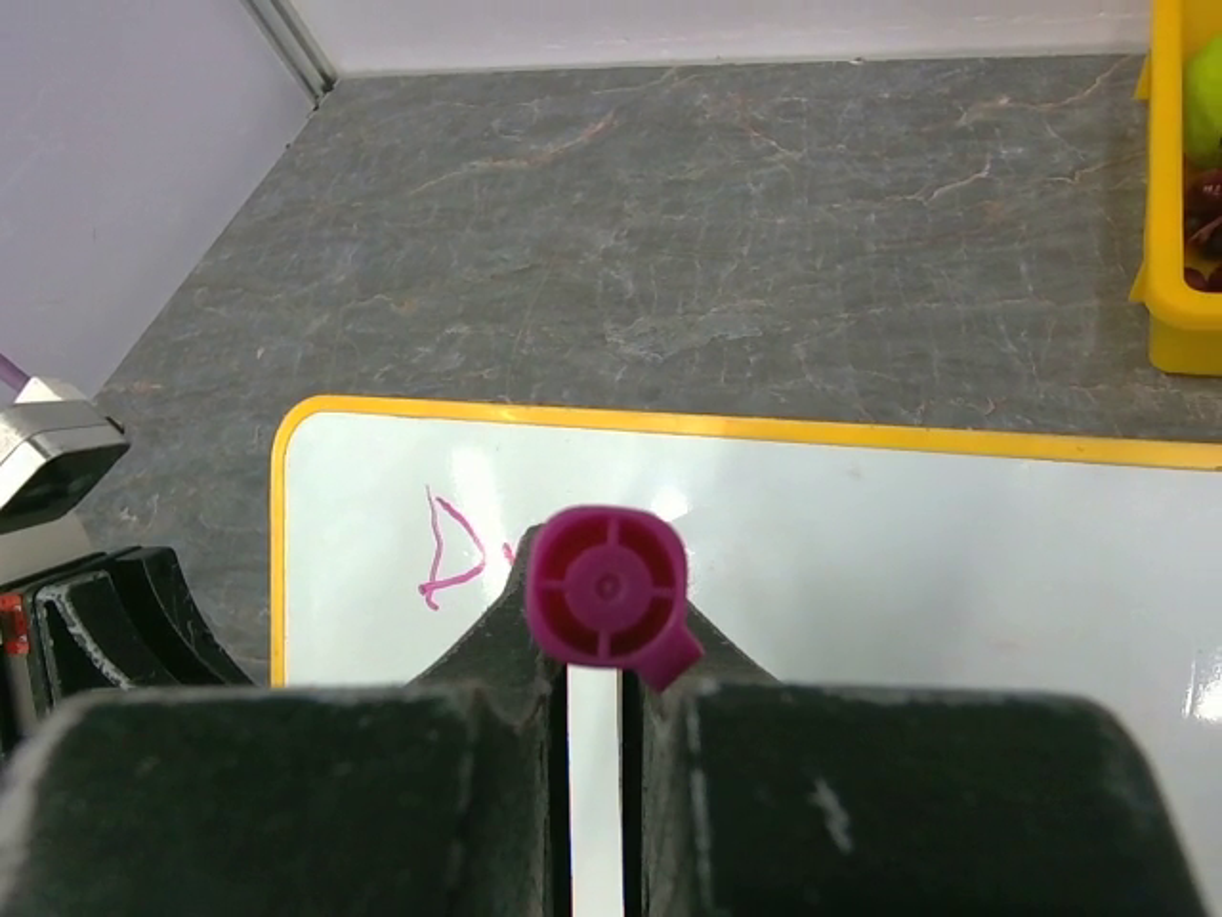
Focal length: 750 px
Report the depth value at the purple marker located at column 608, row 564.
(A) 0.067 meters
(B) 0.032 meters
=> A
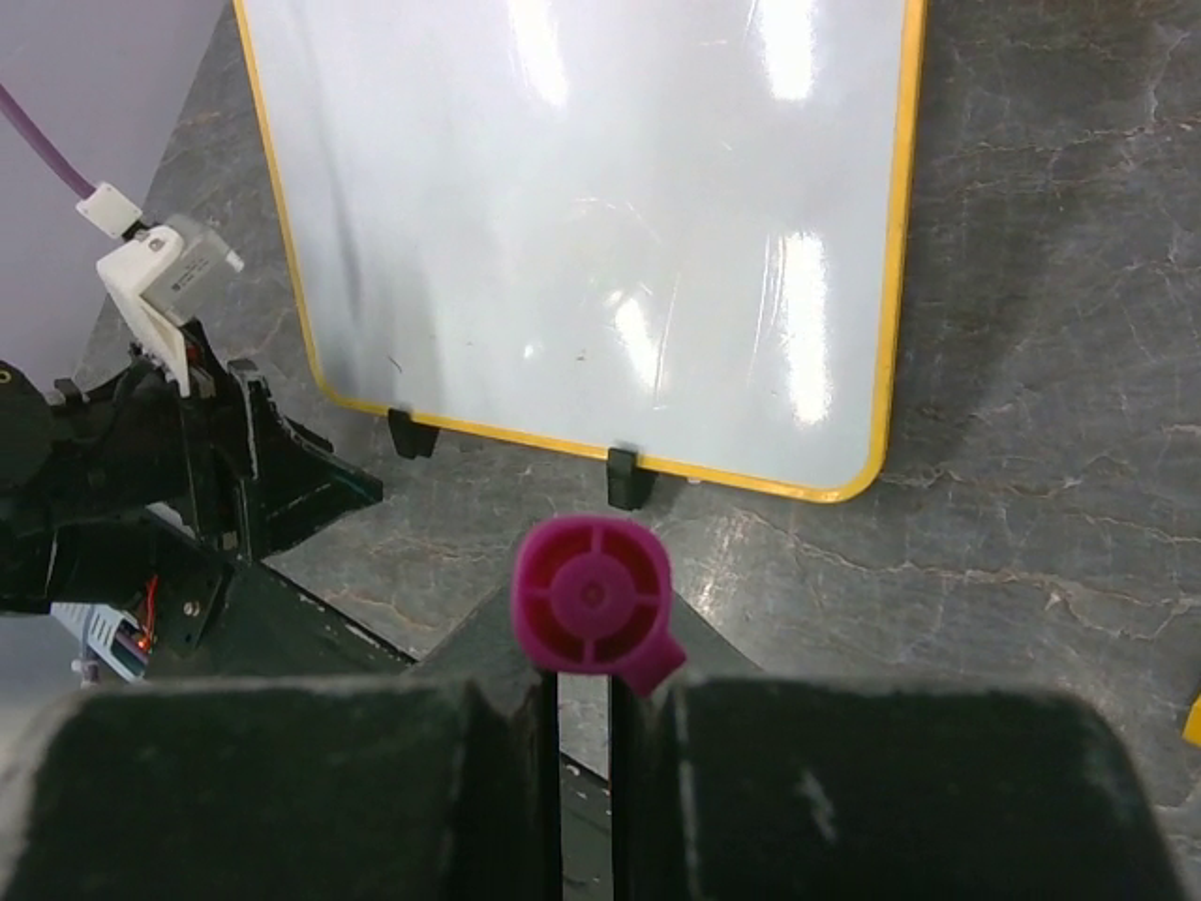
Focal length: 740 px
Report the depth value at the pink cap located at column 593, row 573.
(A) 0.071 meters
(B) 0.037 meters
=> A
